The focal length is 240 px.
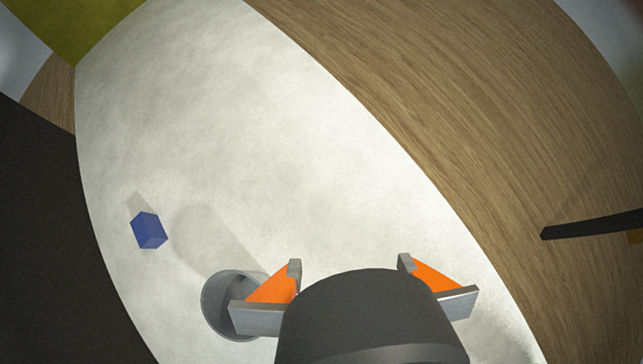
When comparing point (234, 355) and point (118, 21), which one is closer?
point (234, 355)

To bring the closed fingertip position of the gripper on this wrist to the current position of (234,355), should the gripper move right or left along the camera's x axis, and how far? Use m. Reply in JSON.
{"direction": "left", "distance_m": 0.143}

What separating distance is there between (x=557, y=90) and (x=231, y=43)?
7.307 feet

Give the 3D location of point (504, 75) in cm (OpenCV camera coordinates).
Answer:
(122.1, -71.0, 118.8)

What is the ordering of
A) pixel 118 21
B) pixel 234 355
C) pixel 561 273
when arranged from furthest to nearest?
pixel 561 273, pixel 118 21, pixel 234 355

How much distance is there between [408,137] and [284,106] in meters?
0.879

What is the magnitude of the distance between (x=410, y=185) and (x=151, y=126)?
0.450m

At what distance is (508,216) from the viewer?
3.217ft

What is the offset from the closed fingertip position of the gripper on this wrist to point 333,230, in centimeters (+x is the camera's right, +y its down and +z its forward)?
(-0.2, 1.2, 16.9)

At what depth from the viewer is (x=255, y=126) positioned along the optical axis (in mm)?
350

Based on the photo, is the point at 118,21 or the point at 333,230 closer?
the point at 333,230

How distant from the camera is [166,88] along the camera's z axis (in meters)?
0.380

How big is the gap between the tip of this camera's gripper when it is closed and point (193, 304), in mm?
283

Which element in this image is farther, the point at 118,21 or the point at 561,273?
the point at 561,273

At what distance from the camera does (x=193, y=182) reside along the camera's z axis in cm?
33.3

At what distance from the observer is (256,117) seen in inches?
13.92

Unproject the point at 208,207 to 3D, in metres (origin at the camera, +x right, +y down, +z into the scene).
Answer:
(-0.162, 0.037, 0.323)

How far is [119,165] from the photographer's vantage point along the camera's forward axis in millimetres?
346

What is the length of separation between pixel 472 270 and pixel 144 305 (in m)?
0.512

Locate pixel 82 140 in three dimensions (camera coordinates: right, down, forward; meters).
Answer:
(-0.560, -0.099, 0.368)

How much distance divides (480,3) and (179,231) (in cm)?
252.3

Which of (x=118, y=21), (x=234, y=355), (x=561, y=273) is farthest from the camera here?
(x=561, y=273)

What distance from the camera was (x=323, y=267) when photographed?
0.300 meters

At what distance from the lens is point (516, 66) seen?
3.972 feet

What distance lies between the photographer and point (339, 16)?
4.285ft

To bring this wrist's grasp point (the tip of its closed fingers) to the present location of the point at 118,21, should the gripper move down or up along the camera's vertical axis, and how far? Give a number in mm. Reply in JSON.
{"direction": "up", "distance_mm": 574}

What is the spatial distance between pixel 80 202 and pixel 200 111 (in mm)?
674
